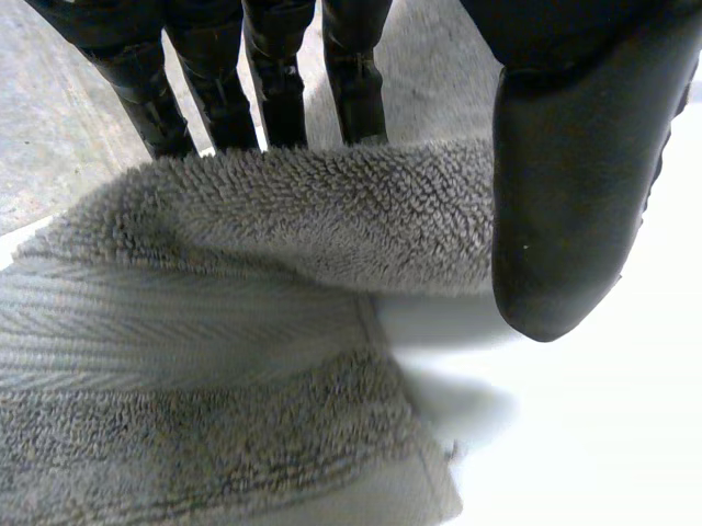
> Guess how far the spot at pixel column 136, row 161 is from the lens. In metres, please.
0.600
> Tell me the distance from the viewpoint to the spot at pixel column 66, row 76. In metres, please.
0.525
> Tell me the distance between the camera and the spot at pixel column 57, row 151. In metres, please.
0.535
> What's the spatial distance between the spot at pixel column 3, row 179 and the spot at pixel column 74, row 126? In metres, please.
0.102
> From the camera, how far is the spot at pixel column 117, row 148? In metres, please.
0.579
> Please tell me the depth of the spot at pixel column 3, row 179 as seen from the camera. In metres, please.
0.505
